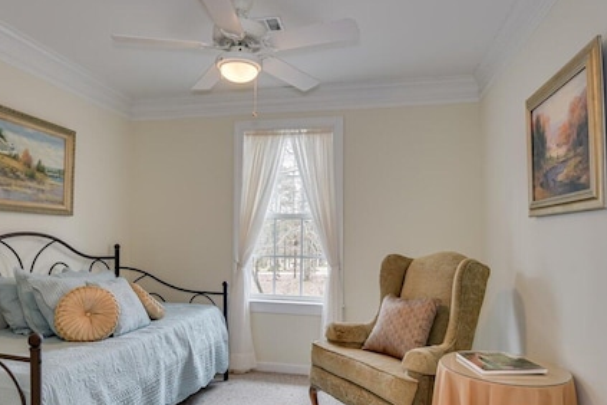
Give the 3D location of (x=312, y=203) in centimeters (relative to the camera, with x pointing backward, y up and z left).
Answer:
(-385, -1, -6)

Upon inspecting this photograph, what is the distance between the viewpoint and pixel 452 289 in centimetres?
256

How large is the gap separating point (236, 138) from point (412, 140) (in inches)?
61.2

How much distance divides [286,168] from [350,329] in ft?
5.60

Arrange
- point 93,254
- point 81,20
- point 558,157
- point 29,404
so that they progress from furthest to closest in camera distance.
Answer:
point 93,254
point 81,20
point 558,157
point 29,404

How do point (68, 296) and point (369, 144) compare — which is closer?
point (68, 296)

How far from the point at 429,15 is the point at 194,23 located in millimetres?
1407

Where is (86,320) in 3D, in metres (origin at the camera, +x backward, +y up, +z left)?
(-2.38, -0.68, 1.24)

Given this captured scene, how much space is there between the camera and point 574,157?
1.95 m

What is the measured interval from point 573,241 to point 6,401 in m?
2.52

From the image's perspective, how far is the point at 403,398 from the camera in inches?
84.8

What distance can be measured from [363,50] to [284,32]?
1.21m

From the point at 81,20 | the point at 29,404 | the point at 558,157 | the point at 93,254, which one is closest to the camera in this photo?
the point at 29,404

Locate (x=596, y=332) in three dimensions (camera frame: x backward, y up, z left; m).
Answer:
(-1.76, -0.51, -1.14)

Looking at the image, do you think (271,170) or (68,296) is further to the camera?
(271,170)

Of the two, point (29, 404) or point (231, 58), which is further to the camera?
point (231, 58)

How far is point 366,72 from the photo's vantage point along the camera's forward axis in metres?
3.58

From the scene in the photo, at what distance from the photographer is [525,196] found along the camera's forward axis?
2637mm

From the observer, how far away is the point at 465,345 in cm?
242

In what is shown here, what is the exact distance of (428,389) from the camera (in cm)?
223

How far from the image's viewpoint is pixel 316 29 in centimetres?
209

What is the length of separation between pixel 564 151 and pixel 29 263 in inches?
130

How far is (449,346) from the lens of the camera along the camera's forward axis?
2.35 metres
